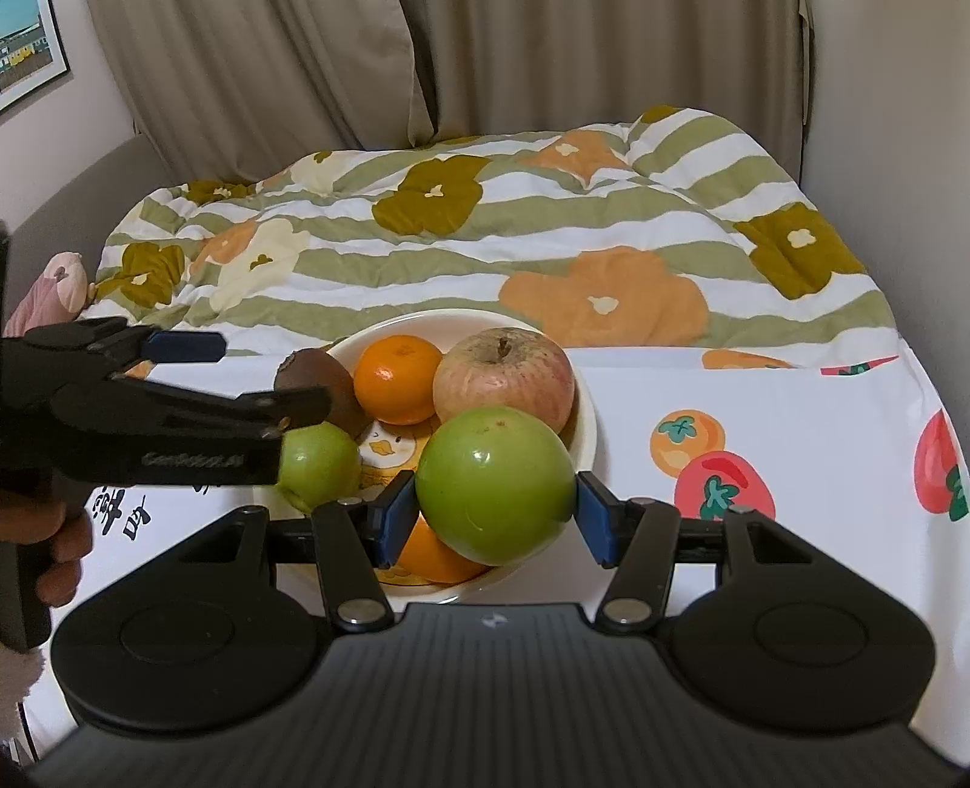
Q1. Can I get the width of the green apple at (496, 482), in centimeters? Format: JSON
A1. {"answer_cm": 4.6}

Q2. Which is closer to the camera if you compare the bowl and the green apple at (496, 482)? Format: JSON
A2. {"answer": "green apple"}

